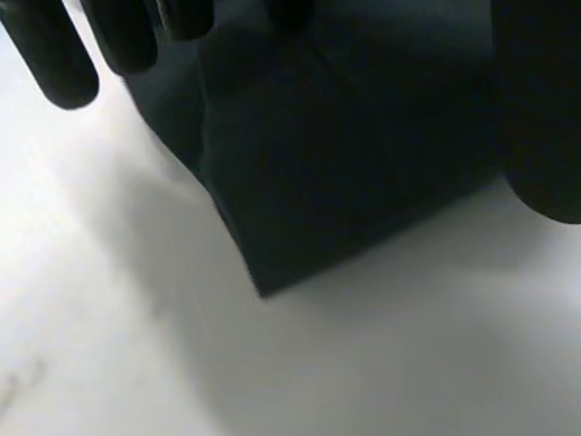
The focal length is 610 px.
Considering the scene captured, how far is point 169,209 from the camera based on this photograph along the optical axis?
7.30 inches

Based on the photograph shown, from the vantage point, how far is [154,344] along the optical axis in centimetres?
16.2

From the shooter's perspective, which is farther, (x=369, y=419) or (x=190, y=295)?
(x=190, y=295)

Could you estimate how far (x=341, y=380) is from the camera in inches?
5.34

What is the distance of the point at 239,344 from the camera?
151 mm

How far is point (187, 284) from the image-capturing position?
16.8 cm

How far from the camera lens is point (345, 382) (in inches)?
5.32

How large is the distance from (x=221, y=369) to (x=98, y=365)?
0.127 feet

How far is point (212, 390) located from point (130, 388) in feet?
0.08

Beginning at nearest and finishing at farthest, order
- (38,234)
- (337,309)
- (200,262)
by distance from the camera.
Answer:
1. (337,309)
2. (200,262)
3. (38,234)

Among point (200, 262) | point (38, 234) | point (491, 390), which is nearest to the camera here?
point (491, 390)

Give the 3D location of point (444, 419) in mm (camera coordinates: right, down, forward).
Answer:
(30, 39, 124)

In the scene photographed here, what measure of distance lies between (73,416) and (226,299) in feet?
0.17

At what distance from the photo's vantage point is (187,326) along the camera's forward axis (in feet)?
0.53

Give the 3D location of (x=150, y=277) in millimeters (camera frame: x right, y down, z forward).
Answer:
(-40, 17, 175)

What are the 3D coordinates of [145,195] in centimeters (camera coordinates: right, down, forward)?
(-4.6, -0.7, 19.3)

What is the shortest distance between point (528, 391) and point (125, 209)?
0.13m

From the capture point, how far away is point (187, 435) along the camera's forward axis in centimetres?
14.6

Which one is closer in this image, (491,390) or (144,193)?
(491,390)

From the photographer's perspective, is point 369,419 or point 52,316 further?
point 52,316

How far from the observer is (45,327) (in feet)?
0.60
